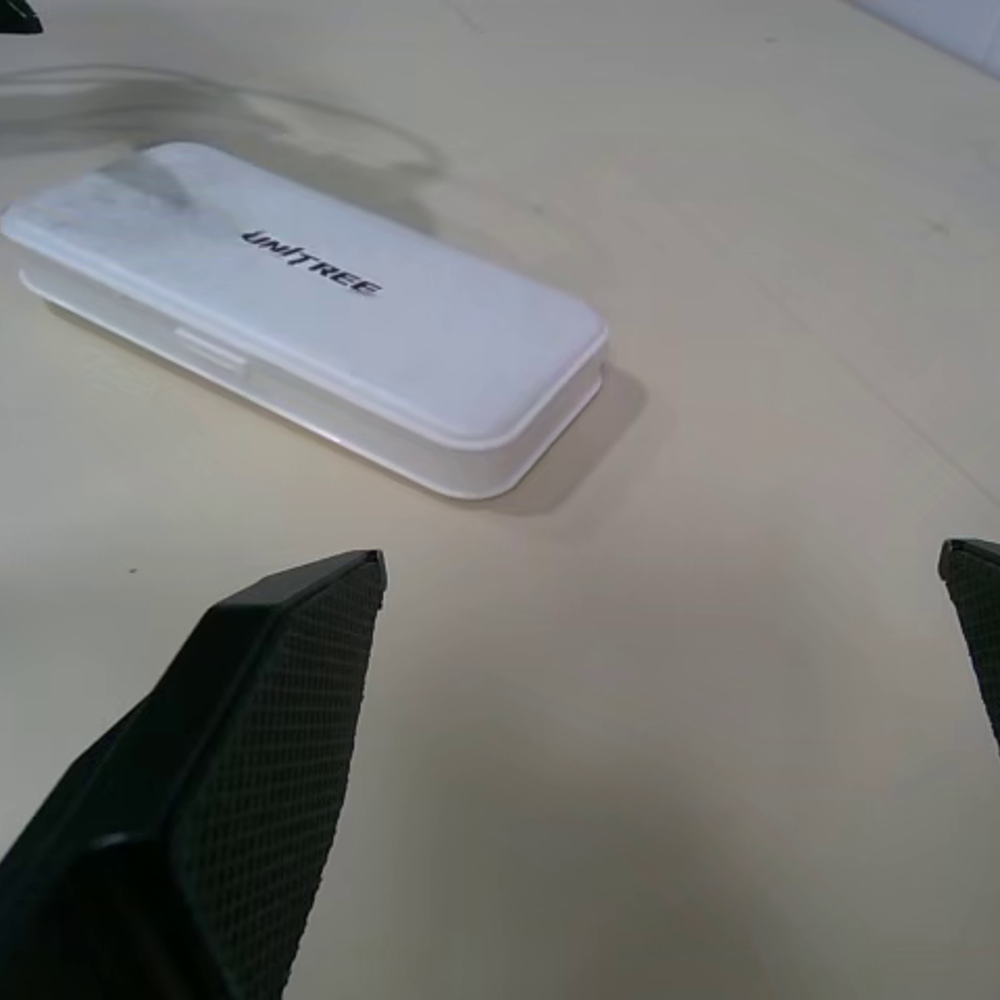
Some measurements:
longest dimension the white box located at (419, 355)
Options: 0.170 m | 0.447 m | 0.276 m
0.170 m
